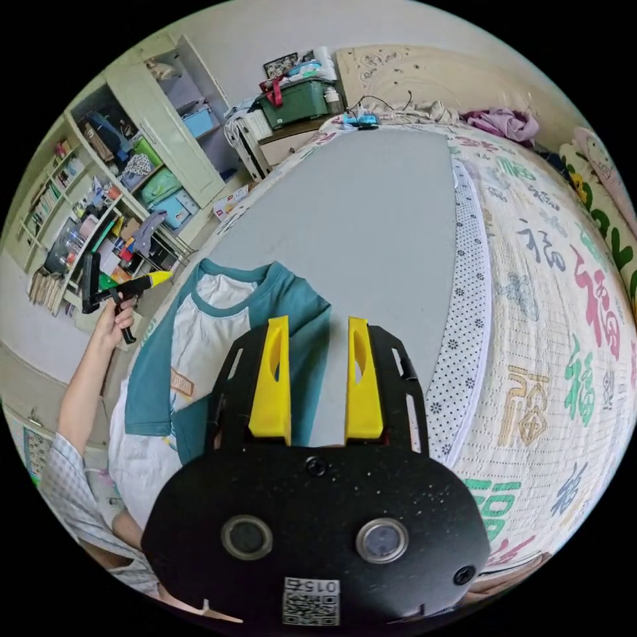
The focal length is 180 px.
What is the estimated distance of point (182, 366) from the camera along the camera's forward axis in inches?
14.45

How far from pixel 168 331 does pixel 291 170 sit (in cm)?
81.9

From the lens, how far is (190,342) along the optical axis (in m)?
0.389

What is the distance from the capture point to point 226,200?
1.994m

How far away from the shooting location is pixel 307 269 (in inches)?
14.35

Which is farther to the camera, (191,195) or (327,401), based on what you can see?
(191,195)

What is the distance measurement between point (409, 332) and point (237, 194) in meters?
2.624

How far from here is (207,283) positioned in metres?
0.461

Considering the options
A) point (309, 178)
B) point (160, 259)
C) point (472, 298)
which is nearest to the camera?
point (472, 298)

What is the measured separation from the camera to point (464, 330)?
0.234m

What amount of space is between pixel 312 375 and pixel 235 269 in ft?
1.126

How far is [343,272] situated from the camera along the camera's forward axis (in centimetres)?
33.7

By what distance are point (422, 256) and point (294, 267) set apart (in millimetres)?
254

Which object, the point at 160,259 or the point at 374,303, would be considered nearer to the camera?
the point at 374,303

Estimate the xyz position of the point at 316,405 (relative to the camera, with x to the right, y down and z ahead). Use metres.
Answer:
(0.000, 0.114, 0.252)

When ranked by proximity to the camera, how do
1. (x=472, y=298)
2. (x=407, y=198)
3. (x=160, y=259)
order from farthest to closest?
(x=160, y=259) → (x=407, y=198) → (x=472, y=298)

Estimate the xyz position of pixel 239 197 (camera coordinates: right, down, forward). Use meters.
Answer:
(-0.965, -1.598, 1.912)

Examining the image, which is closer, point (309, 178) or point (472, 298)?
point (472, 298)

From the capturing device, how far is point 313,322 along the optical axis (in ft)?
0.976

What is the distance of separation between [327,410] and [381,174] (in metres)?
0.655

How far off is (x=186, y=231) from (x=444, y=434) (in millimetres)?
3388

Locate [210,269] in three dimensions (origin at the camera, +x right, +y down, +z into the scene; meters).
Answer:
(-0.317, -0.166, 0.488)

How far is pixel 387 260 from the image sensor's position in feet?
1.053
